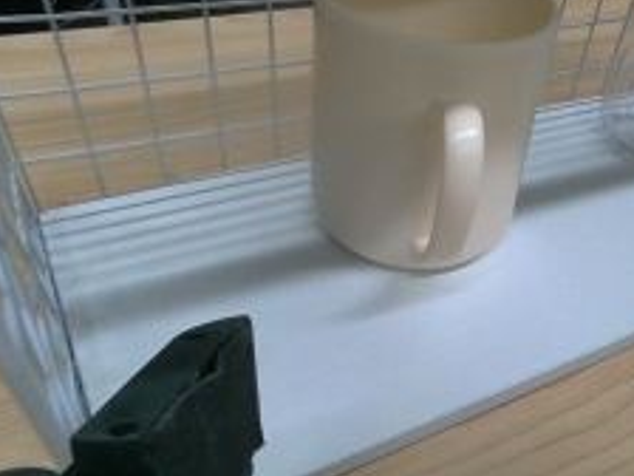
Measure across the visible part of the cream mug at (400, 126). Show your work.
Actual size ≈ 7.6 cm
Opposite edges: (312, 126), (530, 126)
Apparent size = 530 − 312 = 218 px
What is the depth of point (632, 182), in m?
0.30
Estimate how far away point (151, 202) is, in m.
0.25
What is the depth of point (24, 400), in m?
0.11
